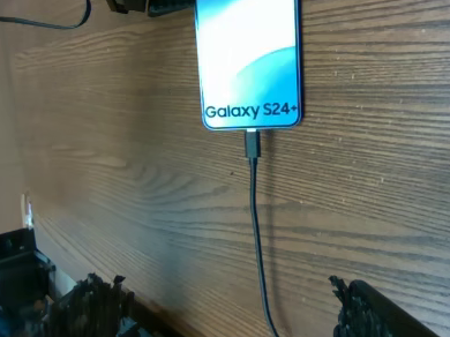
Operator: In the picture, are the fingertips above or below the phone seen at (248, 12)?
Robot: below
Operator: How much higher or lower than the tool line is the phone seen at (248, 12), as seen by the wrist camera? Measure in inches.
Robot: up: 2.2 in
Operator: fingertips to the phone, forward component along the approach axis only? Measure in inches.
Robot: about 8.8 in
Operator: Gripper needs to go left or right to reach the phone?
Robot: right
